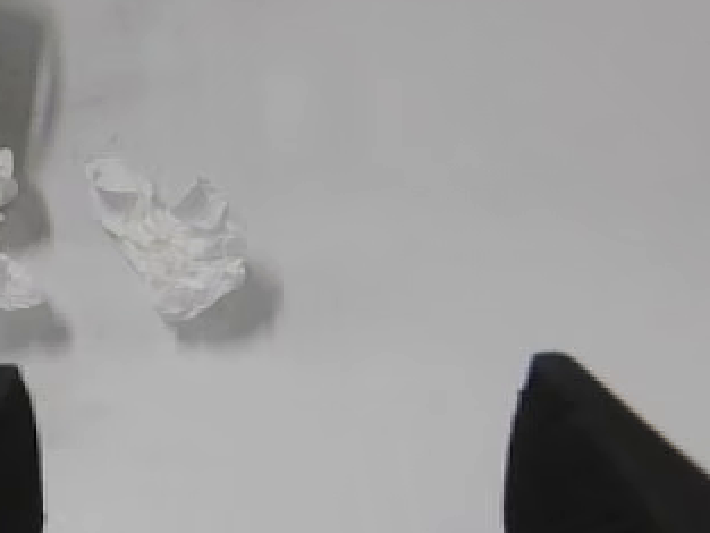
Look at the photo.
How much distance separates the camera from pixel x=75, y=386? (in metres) Seen from the camera, pixel x=75, y=386 lies at a depth of 0.382 m.
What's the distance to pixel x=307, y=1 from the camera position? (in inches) Pixel x=307, y=1 is at a depth of 19.7 in.
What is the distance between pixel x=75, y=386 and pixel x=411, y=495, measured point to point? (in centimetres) From pixel x=75, y=386 to pixel x=411, y=495 it is 12.0 cm.
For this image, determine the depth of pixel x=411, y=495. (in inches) Measured from the camera, pixel x=411, y=495 is 14.2 in away.
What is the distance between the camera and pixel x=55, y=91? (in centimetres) From the viewpoint of this photo, pixel x=55, y=91 is 46.6 cm away.
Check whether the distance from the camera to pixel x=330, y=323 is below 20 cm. No
